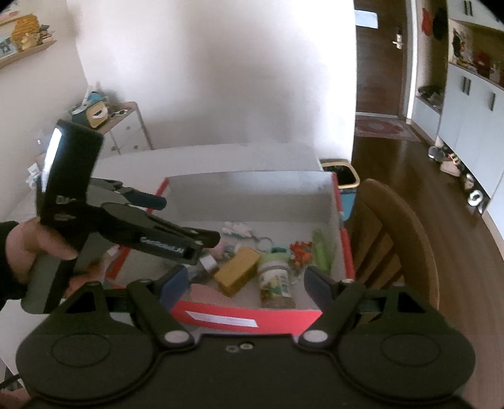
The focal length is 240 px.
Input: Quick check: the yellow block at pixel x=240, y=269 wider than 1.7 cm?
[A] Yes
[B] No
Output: A
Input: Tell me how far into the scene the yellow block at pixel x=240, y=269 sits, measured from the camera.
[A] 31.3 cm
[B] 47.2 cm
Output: A
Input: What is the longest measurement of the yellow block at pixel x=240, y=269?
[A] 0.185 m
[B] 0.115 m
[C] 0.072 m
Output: C
